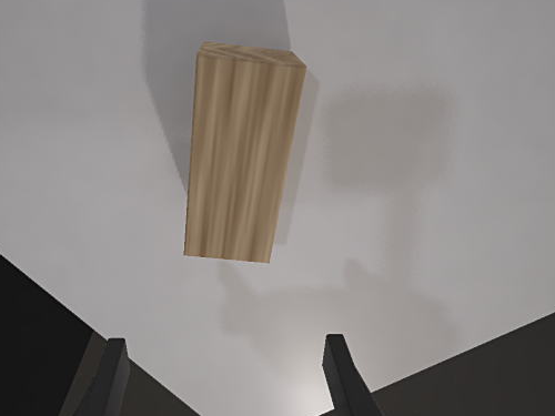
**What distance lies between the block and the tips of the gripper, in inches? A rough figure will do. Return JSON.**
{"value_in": 3}

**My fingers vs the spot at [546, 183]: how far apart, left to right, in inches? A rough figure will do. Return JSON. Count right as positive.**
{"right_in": 7}

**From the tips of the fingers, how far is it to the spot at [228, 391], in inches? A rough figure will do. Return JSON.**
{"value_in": 8}

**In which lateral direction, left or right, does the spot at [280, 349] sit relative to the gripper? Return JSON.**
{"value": "right"}

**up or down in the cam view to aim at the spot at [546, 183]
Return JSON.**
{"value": "up"}

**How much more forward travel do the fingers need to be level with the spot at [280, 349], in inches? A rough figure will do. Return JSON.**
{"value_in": 4}

